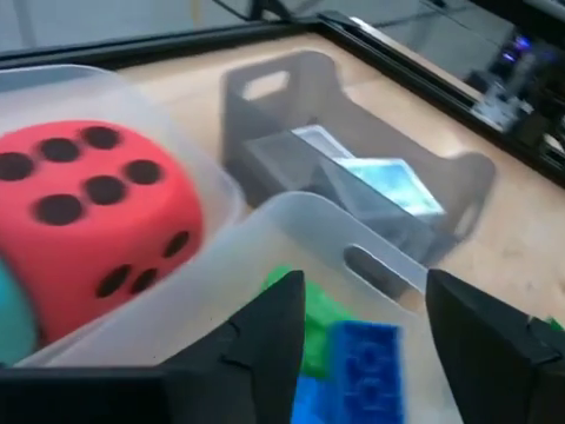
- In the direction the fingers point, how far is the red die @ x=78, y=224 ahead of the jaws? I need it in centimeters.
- 3.8 centimeters
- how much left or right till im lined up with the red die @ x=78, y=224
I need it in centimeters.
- left by 10.6 centimeters
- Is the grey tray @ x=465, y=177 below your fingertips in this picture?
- no
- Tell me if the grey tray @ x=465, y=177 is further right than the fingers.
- yes
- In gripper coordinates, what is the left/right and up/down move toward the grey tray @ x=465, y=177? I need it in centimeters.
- right by 10.6 centimeters and down by 2.4 centimeters
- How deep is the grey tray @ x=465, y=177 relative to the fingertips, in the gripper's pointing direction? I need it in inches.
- 8.6 inches
